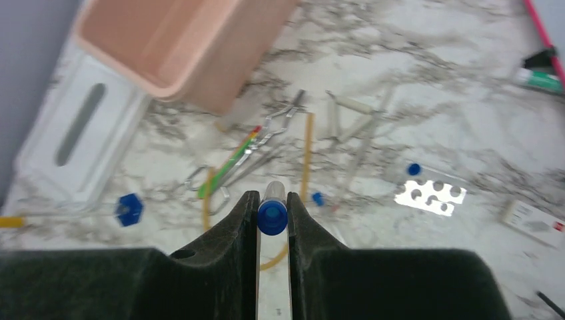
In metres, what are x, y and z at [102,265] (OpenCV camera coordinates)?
(-0.021, 0.012, 0.033)

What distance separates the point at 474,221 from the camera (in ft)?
1.151

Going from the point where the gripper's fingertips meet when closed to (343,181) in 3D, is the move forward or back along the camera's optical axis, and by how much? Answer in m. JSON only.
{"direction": "forward", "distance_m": 0.252}

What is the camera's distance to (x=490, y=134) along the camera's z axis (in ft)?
1.193

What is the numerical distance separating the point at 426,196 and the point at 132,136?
483 millimetres

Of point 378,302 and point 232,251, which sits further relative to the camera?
point 232,251

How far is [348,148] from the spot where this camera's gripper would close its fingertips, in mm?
278

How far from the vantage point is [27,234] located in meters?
0.538

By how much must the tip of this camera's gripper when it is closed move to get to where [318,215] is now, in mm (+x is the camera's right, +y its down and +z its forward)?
(52, 56, 253)

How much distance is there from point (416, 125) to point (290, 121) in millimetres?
178

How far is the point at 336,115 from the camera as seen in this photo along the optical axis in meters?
0.418

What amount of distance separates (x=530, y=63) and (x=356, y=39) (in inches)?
8.67

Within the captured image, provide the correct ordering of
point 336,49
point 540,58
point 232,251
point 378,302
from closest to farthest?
point 378,302, point 232,251, point 540,58, point 336,49

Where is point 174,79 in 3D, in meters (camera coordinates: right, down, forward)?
(-0.191, -0.144, 0.501)

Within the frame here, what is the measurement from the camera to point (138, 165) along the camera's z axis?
498 mm

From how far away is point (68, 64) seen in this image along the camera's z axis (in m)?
0.586

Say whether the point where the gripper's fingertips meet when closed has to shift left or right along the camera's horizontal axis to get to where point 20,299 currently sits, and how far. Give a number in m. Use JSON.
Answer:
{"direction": "left", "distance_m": 0.023}

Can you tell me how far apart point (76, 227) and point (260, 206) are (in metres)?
0.538

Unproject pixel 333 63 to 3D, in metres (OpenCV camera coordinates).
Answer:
(0.075, -0.150, 0.437)

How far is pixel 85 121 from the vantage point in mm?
528

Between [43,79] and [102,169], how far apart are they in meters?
0.308

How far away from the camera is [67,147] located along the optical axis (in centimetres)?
52.9

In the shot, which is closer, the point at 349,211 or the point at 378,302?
the point at 378,302

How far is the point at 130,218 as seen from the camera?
0.479 meters

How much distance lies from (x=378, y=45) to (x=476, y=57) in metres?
0.129

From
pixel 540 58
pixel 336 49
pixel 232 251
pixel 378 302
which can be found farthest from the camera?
pixel 336 49

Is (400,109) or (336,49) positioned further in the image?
(336,49)
